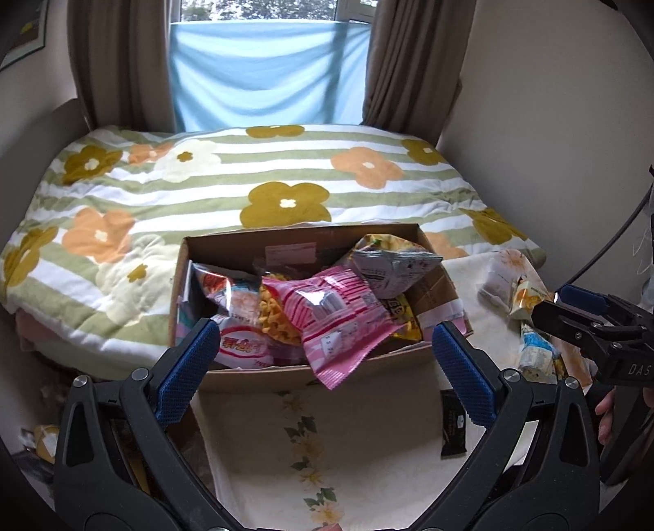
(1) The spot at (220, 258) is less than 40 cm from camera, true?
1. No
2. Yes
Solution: 2
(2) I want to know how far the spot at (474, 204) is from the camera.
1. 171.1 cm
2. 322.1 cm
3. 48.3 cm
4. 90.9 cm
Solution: 4
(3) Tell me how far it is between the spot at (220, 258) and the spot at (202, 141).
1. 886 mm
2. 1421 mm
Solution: 1
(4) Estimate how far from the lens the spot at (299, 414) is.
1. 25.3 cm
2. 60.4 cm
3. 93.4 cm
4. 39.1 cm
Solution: 1
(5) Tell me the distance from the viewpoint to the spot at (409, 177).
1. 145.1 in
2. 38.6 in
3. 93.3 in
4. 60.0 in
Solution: 2
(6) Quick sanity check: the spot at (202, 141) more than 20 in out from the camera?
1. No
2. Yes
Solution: 2
